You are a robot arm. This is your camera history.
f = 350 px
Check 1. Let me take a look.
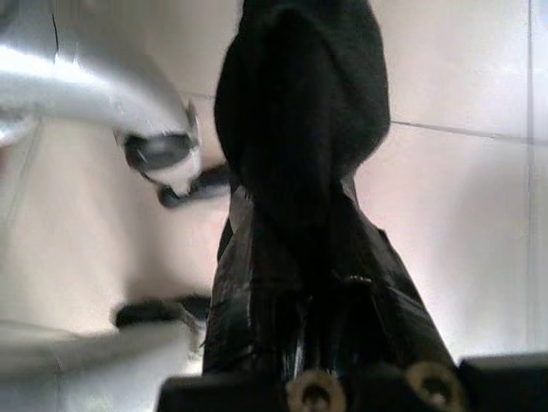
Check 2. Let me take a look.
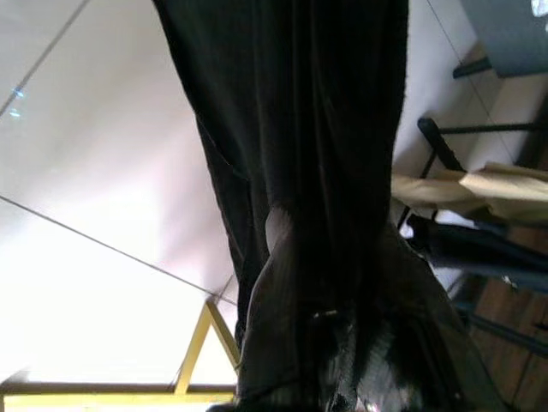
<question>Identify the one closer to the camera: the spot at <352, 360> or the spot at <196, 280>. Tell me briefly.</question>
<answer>The spot at <352, 360>, it seems.</answer>
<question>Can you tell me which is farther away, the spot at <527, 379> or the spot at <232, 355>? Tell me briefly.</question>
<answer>The spot at <527, 379>.</answer>
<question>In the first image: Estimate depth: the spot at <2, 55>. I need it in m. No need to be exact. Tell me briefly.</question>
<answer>Looks like 0.20 m.</answer>
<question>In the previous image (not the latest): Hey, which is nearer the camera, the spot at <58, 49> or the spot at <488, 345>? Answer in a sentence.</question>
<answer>The spot at <58, 49> sits closer.</answer>
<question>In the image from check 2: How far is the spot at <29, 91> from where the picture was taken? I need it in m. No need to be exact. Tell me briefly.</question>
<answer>Somewhere near 0.61 m.</answer>
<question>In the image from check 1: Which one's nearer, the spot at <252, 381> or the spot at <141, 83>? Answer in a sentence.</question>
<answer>The spot at <252, 381> is the nearer one.</answer>
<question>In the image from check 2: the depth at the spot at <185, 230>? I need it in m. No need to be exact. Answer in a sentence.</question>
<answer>It's 0.82 m away.</answer>
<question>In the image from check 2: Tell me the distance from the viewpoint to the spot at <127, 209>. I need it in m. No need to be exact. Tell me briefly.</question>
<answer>0.74 m from the camera.</answer>
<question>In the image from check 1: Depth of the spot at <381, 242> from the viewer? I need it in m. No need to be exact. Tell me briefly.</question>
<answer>Roughly 0.07 m from the viewpoint.</answer>
